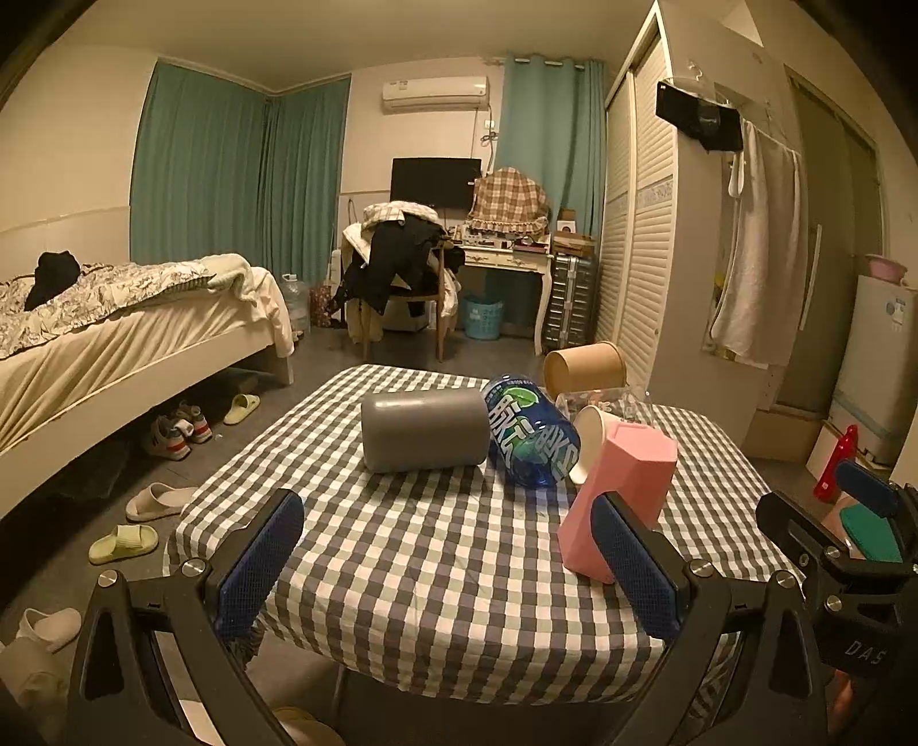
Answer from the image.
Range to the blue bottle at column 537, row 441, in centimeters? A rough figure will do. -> I'd estimate 27 cm.
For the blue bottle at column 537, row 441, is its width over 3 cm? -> Yep
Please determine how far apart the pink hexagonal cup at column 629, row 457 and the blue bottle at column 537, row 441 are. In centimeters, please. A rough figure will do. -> I get 10 cm.
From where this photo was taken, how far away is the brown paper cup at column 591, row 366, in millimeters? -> It's 421 mm away.
